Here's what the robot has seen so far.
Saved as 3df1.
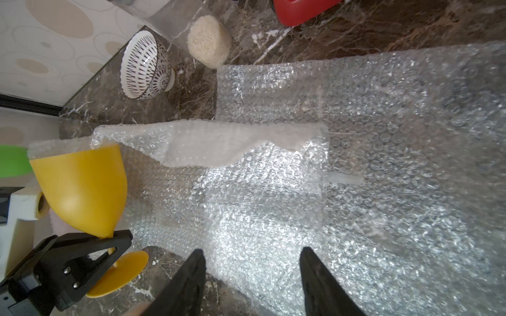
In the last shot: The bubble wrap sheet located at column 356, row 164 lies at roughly 19.6 cm from the camera.
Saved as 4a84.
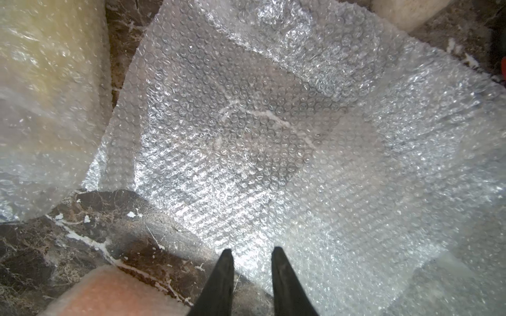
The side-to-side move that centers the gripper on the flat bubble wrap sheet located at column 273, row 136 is 2.5 cm right.
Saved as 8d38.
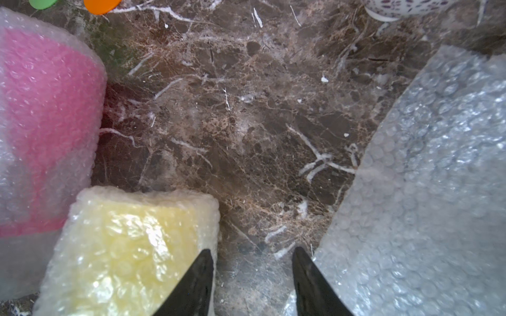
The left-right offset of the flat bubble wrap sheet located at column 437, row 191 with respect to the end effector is 15.2 cm right.
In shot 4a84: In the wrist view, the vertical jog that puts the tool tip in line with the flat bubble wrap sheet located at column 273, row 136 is 1.2 cm up.
